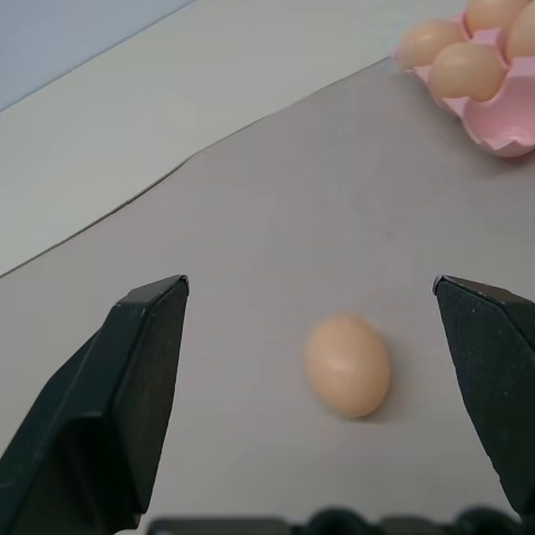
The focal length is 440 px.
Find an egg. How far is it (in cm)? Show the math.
Pixel: (349, 365)
Edge pixels: (339, 315), (356, 418)
Span in the image = √((356 − 339)² + (418 − 315)²) = 104 px
Physical span ≈ 4.5 cm
Distance = focal length × physical span ÷ span in the image = 440 × 4.5 ÷ 104 = 19.0 cm
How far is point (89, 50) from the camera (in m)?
0.637
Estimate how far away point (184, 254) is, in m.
0.314
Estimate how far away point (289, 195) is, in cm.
31.0
